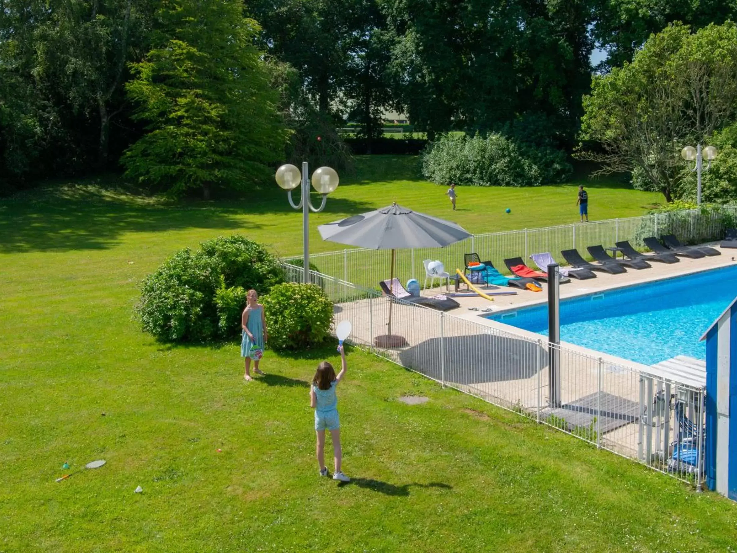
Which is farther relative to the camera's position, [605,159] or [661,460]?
[605,159]

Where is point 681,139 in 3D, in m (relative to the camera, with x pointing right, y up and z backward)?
(12.91, 5.64, -29.74)

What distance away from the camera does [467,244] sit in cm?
2312

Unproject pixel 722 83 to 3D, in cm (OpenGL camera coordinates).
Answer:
(1395, 760, -2833)

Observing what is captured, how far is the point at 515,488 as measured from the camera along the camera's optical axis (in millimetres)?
8254

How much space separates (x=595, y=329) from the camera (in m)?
16.8

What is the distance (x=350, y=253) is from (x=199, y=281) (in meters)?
5.70

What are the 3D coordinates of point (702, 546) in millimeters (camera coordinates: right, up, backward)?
(3233, -2607, -6965)

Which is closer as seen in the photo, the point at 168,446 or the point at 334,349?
the point at 168,446

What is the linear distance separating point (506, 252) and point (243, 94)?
20.2 m

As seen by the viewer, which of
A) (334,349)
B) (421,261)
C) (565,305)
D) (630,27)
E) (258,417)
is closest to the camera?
(258,417)

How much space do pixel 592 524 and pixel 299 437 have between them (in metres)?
4.00

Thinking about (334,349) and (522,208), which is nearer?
(334,349)

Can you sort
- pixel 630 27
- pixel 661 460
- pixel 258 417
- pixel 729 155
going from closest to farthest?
pixel 661 460 → pixel 258 417 → pixel 729 155 → pixel 630 27

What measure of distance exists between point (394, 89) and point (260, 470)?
45.8 m

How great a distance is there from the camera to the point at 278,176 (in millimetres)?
14168

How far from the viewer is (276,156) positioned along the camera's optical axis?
125 ft

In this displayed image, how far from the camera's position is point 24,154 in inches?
1424

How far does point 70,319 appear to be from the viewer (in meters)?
16.2

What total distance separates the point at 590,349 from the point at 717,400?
711 cm

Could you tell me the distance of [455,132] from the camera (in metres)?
45.5

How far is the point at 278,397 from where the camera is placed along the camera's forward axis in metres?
11.3

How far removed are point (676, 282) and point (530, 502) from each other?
48.1 feet
